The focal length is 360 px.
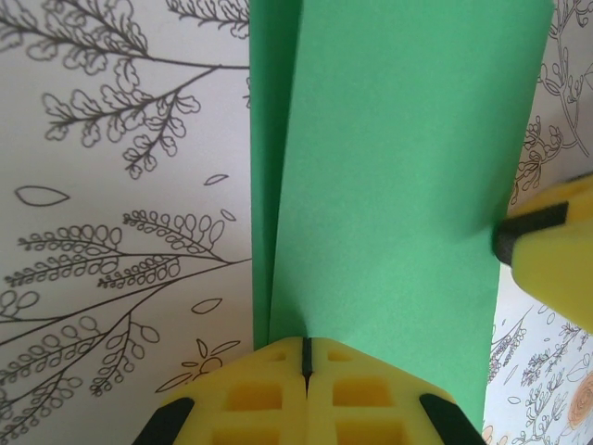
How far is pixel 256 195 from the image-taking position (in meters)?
0.078

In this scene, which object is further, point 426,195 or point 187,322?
point 426,195

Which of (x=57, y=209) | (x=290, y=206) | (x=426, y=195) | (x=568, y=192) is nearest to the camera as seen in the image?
(x=57, y=209)

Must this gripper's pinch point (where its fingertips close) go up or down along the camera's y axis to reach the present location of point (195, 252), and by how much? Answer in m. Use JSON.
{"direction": "up", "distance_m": 0.028}

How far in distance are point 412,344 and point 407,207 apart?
48mm

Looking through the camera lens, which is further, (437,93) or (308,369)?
(437,93)

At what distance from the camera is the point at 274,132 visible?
76 mm

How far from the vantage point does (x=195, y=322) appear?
0.078 meters

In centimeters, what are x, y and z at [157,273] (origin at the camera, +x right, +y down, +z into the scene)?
(-2.8, 1.0, 7.1)

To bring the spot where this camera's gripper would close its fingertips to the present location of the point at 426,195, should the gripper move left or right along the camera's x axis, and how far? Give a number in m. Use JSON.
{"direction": "right", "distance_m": 0.035}

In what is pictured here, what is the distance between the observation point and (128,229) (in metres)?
0.067

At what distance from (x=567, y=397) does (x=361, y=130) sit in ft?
0.712

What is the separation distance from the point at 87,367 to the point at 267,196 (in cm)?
4.9

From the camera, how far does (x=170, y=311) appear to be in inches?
2.93

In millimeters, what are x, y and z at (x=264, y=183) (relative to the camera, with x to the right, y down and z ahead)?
(-8, -9, 78)

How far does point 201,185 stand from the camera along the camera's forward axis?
0.072m

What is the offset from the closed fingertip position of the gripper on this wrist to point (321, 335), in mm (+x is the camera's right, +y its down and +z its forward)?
(4, -4, 3)

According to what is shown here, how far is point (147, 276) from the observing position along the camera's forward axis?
2.77 inches

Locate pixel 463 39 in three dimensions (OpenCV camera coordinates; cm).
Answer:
(4.4, -5.0, 9.7)

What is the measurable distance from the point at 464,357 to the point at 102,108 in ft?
0.458

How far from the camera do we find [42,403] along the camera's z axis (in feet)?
0.217

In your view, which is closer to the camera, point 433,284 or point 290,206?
point 290,206

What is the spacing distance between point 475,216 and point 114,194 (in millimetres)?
105

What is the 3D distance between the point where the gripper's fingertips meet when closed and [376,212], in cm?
4.1

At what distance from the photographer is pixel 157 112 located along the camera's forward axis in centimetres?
6.5

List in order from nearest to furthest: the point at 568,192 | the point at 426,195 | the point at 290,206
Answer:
the point at 290,206, the point at 426,195, the point at 568,192

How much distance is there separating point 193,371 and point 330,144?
6.0cm
